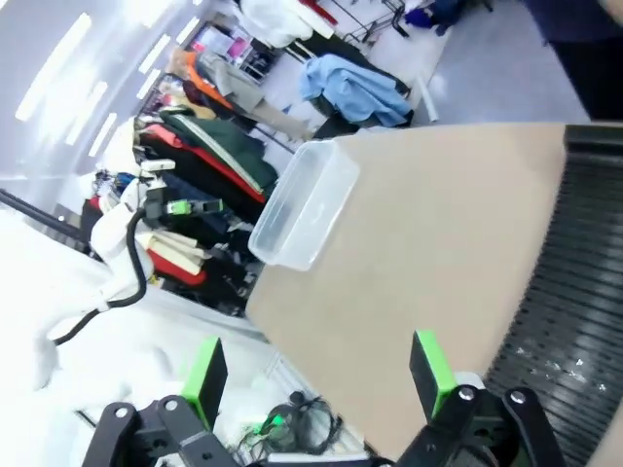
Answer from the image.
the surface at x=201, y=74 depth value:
3.0 m.
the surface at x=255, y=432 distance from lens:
0.8 m.
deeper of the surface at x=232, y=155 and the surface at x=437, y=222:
The surface at x=232, y=155.
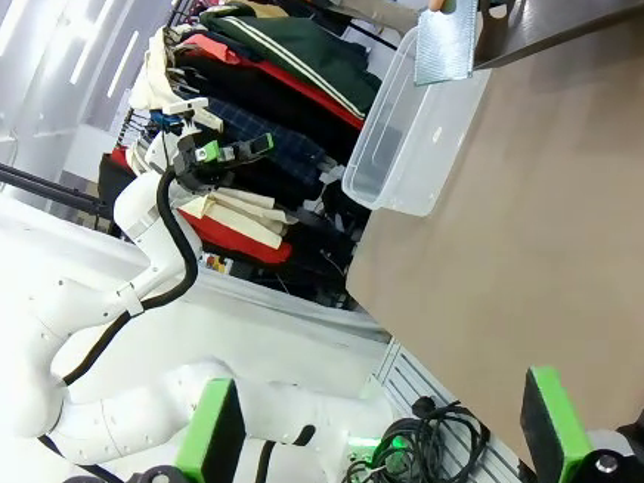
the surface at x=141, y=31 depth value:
6.5 m.
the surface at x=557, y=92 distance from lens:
0.6 m.
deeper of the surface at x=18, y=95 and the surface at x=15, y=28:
The surface at x=18, y=95.
